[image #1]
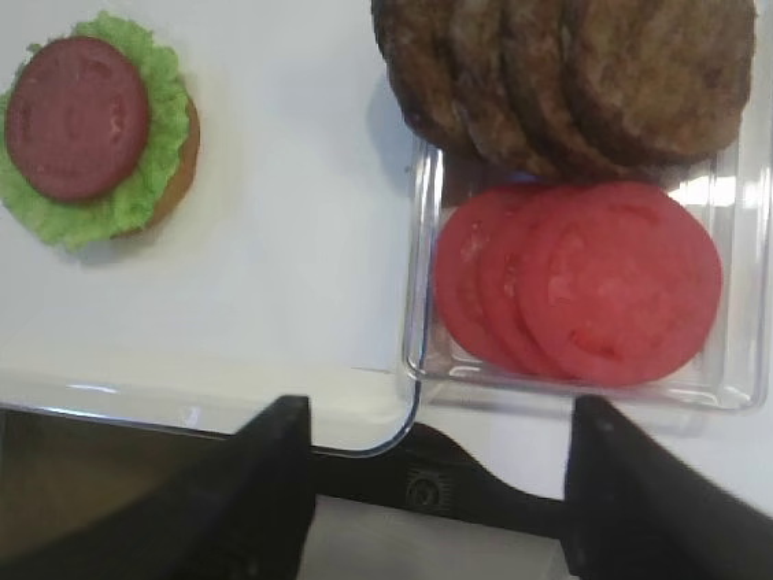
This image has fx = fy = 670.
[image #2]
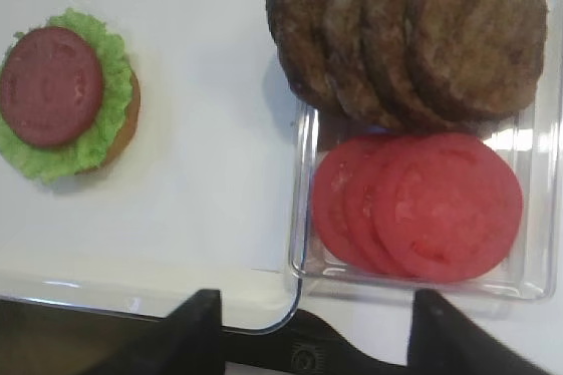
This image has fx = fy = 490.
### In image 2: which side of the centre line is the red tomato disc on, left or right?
right

